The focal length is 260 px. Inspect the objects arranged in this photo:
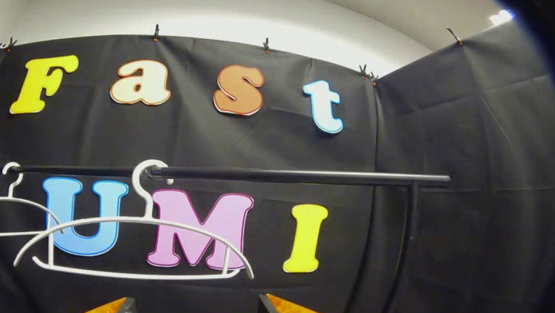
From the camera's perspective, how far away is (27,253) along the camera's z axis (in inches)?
19.34

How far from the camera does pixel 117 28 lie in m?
0.913

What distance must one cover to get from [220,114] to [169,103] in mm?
195

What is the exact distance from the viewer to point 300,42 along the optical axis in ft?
4.128

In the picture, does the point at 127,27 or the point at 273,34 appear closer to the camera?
the point at 127,27

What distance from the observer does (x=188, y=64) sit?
3.084 feet

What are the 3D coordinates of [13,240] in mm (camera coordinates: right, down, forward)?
(-885, 314, 472)

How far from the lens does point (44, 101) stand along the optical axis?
63.9 cm

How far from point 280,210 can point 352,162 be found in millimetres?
428

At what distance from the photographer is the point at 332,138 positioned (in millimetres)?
1095

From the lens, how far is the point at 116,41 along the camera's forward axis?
837 millimetres

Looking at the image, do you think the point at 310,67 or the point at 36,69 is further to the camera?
the point at 310,67

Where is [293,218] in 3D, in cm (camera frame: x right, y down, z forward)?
(7.0, 26.1, 94.4)

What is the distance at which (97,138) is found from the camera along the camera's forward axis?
0.712 meters

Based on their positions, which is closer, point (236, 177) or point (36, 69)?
point (236, 177)

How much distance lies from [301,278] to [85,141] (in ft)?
3.307
